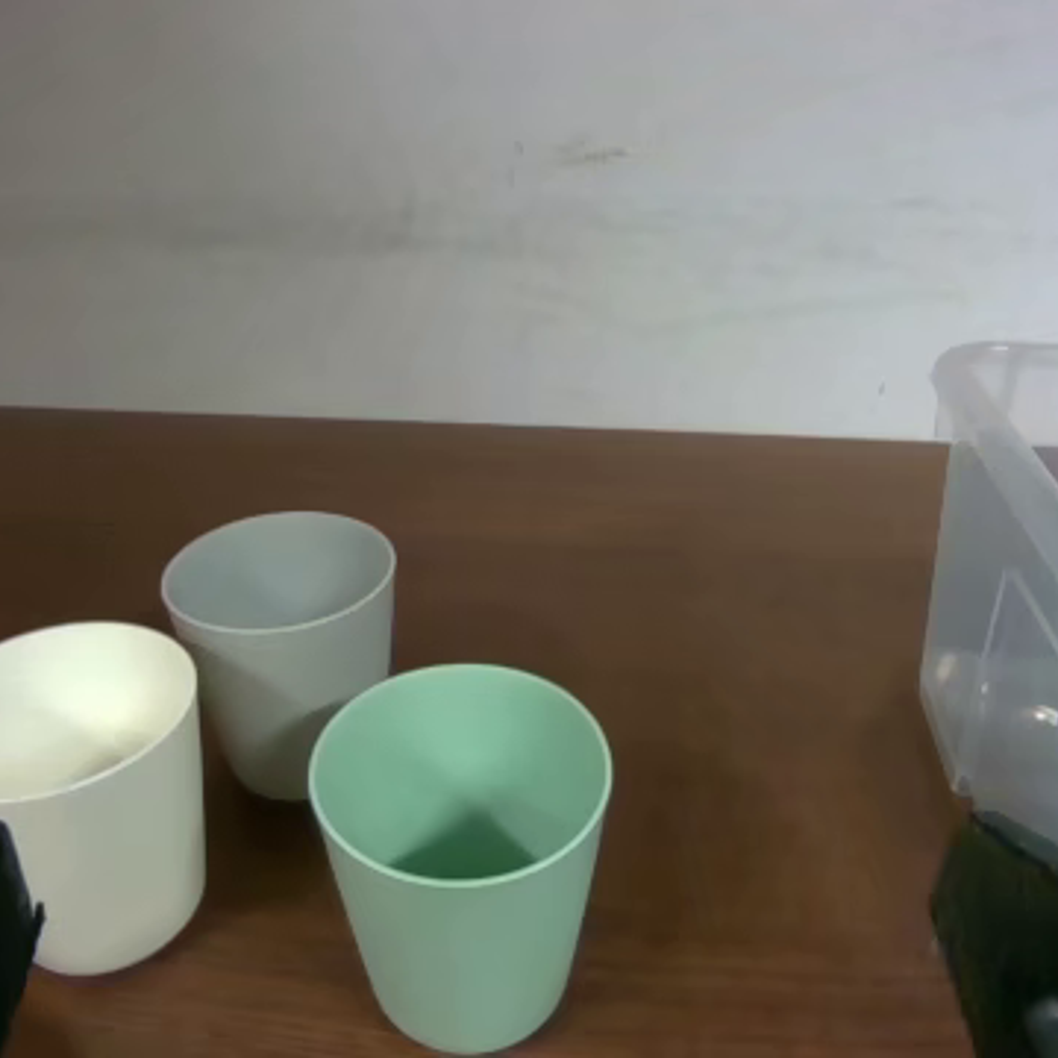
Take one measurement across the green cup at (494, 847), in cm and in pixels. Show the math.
Actual size ≈ 6.9 cm
Endpoints: (341, 895), (599, 815)
Size in the image = sqrt((599 - 341)^2 + (895 - 815)^2) = 270 px
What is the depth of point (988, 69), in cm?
50.8
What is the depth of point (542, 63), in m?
0.538
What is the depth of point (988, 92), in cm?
51.3
